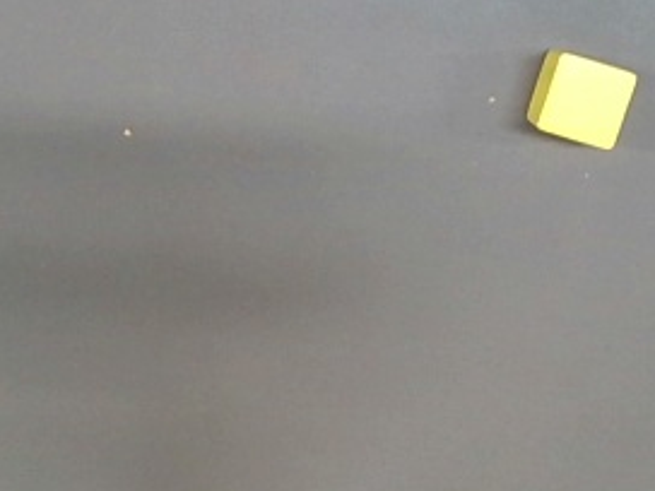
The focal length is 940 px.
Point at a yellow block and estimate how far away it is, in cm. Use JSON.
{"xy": [581, 95], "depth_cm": 57.9}
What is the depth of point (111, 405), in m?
0.679
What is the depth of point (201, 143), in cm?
63.7
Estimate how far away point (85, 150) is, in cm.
64.2
